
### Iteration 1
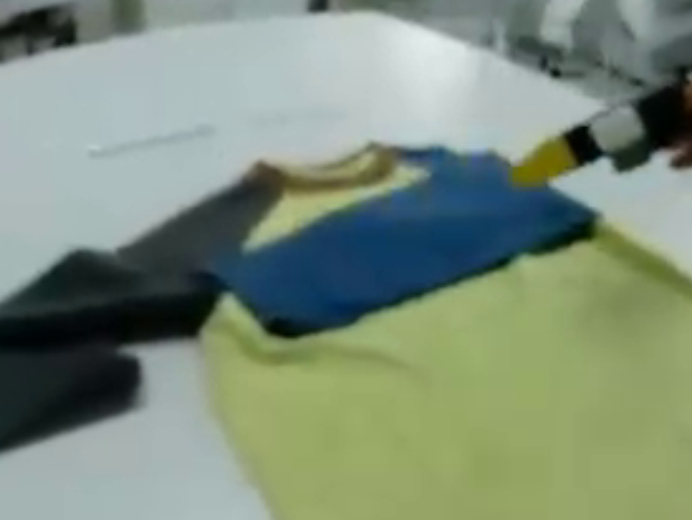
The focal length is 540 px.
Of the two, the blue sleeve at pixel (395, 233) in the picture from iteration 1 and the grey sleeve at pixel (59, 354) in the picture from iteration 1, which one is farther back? the blue sleeve

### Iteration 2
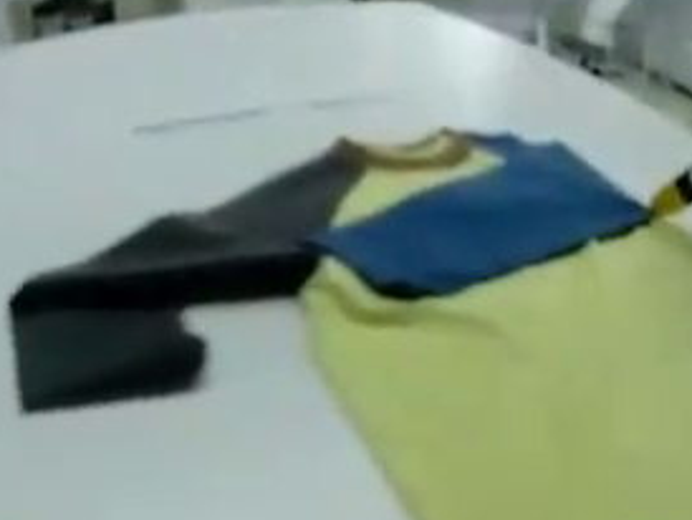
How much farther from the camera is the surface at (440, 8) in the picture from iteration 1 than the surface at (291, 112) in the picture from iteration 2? 76.0 inches
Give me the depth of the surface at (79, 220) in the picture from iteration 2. around 14.0 inches
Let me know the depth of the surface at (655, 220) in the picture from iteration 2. around 16.1 inches
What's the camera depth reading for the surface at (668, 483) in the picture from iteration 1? around 8.6 inches
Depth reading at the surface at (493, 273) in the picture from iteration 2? around 12.9 inches
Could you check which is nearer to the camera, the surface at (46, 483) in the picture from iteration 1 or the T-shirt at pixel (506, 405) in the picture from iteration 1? the surface at (46, 483) in the picture from iteration 1
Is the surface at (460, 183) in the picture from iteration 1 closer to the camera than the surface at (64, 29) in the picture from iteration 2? yep
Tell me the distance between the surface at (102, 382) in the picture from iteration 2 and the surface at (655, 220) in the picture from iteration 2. around 17.0 inches
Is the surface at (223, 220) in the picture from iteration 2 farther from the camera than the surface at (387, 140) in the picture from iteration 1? nope
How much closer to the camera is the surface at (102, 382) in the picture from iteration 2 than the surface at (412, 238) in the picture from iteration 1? 5.2 inches
